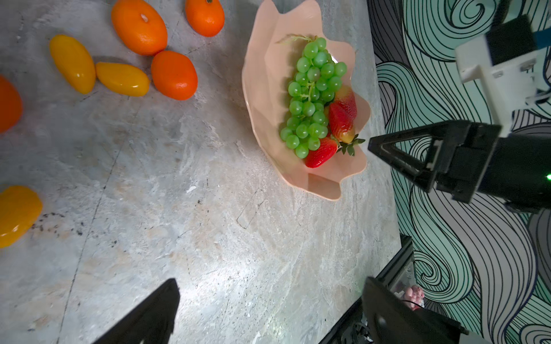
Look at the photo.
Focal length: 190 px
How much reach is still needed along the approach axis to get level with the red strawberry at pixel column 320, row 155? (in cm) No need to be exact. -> 20
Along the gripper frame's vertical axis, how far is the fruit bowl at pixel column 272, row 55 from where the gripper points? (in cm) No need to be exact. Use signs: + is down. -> -11
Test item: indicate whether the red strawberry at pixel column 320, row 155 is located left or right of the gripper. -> right
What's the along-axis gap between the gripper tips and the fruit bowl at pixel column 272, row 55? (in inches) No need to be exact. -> 10
